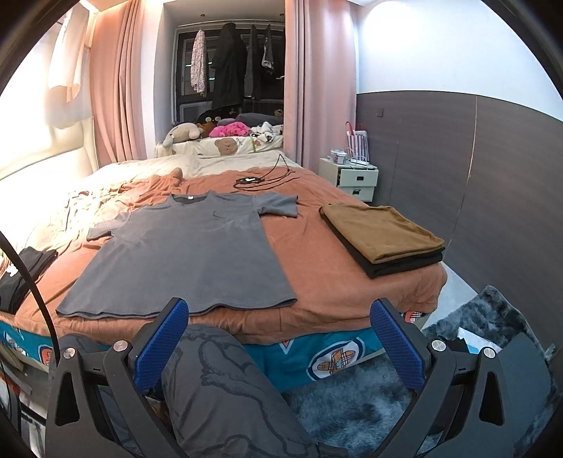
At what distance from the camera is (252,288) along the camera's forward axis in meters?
0.442

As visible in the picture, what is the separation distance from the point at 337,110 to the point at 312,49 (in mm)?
658

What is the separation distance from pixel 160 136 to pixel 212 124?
0.582 metres

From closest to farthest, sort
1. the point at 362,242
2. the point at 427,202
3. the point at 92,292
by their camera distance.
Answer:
1. the point at 92,292
2. the point at 362,242
3. the point at 427,202

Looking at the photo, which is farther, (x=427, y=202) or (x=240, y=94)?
(x=240, y=94)

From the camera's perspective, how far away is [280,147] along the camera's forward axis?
2068 mm

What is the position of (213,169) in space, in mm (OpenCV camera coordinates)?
(-487, -504, 1541)

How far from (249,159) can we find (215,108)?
31.29 inches

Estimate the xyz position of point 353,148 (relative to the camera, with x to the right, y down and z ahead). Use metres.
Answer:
(0.688, -0.841, 1.900)

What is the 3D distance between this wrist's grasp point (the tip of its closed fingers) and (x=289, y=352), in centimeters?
37.2

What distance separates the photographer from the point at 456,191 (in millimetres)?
1099

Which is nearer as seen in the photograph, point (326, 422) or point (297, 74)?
point (326, 422)

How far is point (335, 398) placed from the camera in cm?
54.7

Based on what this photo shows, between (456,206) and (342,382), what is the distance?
128.1cm

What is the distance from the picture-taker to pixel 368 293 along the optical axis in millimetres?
490

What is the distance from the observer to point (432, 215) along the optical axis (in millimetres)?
1341

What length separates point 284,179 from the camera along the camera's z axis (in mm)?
1239

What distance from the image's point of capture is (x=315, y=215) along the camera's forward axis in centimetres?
84.4

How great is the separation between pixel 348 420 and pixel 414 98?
1.957 meters

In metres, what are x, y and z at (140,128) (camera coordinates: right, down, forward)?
(-1.268, -0.995, 1.569)

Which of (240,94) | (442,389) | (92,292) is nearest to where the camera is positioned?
(442,389)

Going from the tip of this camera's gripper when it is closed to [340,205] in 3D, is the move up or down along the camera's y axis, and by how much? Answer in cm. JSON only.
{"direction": "up", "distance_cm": 16.1}

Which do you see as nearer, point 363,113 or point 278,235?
point 278,235

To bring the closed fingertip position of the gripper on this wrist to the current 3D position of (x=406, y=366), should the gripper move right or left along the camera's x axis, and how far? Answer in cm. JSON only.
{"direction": "right", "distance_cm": 4.9}

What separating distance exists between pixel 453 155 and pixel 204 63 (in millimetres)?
2301

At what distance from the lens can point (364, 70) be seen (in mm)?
1661

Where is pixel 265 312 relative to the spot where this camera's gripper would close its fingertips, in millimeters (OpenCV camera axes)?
(-27, 97, 261)
